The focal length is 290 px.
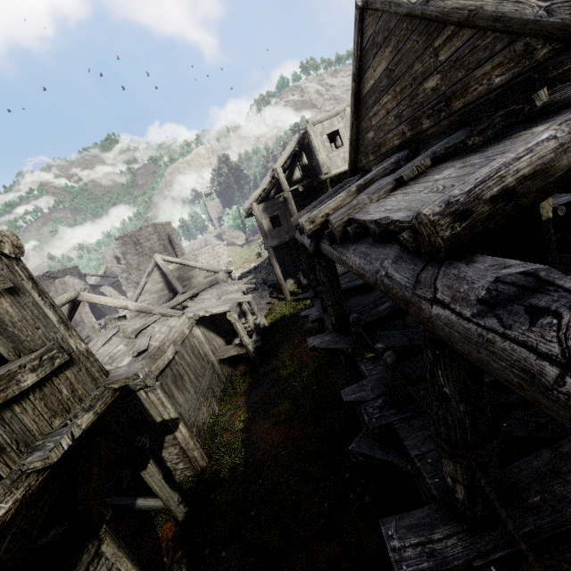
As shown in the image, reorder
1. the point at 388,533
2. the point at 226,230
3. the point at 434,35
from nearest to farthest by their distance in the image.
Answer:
the point at 388,533 → the point at 434,35 → the point at 226,230

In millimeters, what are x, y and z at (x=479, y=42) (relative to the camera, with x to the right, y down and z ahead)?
(2371, -2970, 3488)

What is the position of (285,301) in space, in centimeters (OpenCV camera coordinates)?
(-4, 124, 2267)

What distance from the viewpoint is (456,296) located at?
5.61 feet

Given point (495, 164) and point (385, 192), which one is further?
point (385, 192)

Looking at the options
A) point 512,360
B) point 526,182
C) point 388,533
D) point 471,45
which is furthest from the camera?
point 471,45

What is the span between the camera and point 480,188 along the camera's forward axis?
1938 millimetres

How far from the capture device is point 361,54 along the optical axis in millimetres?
6270

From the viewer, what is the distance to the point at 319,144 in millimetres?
15766

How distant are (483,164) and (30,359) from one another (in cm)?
565

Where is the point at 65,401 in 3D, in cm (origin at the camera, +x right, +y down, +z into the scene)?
(-308, 162, 400)

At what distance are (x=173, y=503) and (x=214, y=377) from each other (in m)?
6.59

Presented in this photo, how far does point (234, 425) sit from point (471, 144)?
1179cm

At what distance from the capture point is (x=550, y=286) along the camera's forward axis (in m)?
1.38

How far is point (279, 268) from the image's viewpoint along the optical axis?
22078 mm

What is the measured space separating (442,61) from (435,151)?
135cm

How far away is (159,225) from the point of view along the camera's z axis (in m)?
31.5

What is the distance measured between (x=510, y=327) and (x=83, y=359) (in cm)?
542

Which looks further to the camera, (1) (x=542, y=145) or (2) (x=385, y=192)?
(2) (x=385, y=192)

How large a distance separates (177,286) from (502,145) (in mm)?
20620

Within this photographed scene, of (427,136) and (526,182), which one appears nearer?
(526,182)

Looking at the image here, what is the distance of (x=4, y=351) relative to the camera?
3818 mm

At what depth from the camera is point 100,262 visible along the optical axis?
77125 mm
